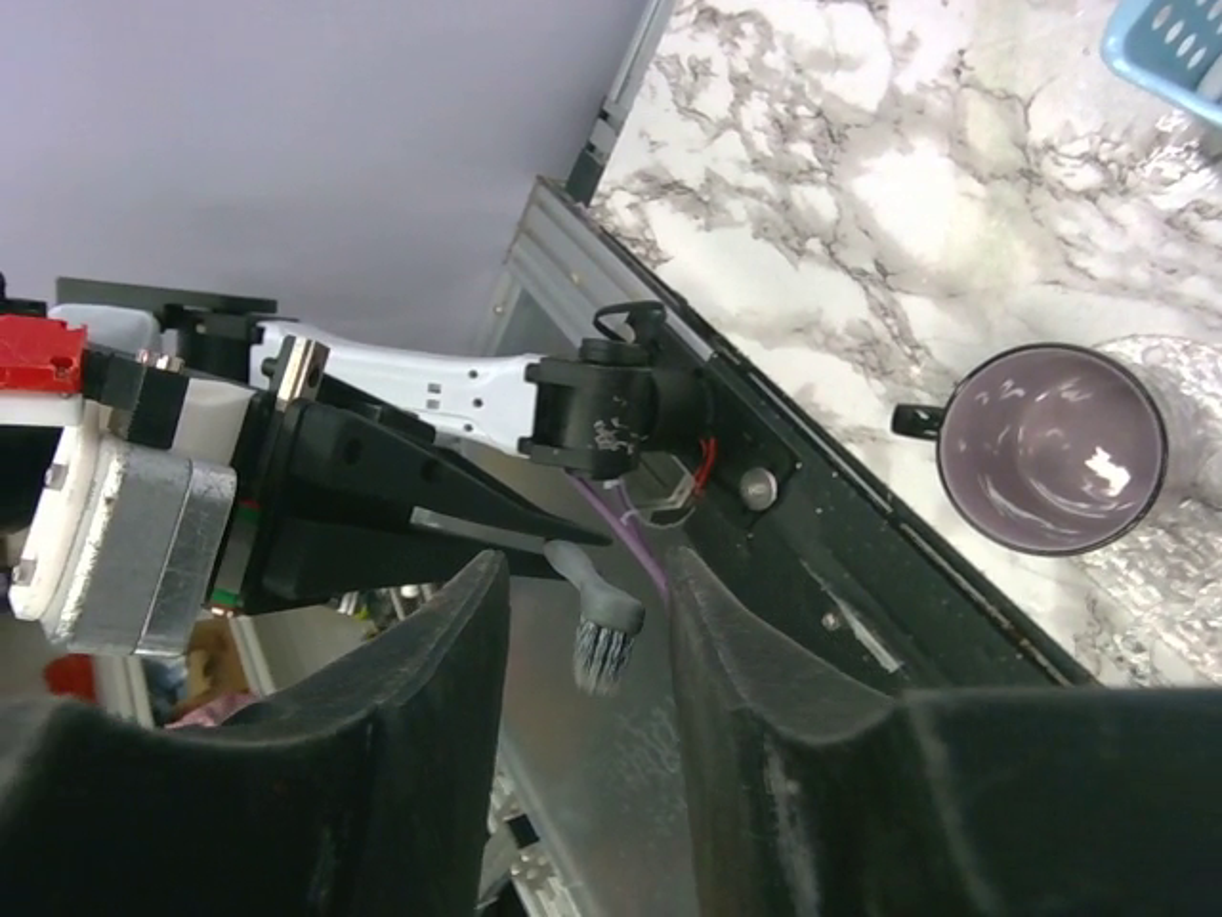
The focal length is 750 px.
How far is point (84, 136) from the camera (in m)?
0.498
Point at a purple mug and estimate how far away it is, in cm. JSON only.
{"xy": [1054, 438], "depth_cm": 37.7}
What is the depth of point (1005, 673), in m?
0.412
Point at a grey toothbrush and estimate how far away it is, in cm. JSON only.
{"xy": [613, 616], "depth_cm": 21.3}
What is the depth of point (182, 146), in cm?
53.2
